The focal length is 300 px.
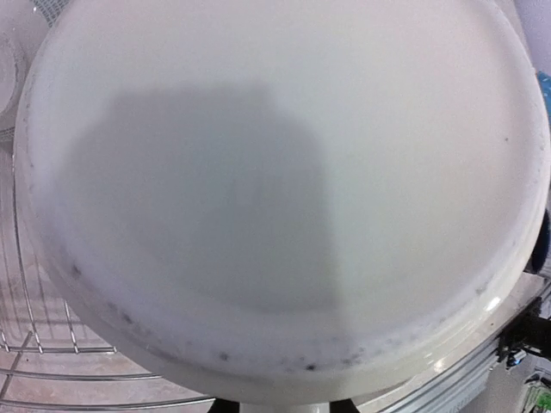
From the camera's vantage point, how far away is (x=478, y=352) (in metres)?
0.386

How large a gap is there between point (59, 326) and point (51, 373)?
0.051 m

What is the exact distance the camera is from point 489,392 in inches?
16.86

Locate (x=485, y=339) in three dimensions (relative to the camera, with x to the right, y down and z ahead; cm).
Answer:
(34.9, 22.1, 39.2)

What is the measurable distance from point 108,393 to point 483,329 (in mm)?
513

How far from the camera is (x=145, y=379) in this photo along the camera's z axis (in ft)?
0.689

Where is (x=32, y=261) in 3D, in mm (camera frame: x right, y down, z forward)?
(-183, 41, 175)

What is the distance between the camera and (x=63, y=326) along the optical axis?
0.605 feet

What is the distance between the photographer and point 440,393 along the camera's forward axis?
0.353 m

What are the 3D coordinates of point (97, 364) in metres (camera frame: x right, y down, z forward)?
(-0.145, 0.128, 0.195)

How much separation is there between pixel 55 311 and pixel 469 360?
54.4 centimetres

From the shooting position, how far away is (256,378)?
5.6 cm

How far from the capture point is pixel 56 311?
7.18 inches

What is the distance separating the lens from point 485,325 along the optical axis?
385 mm

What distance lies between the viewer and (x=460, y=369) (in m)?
0.368
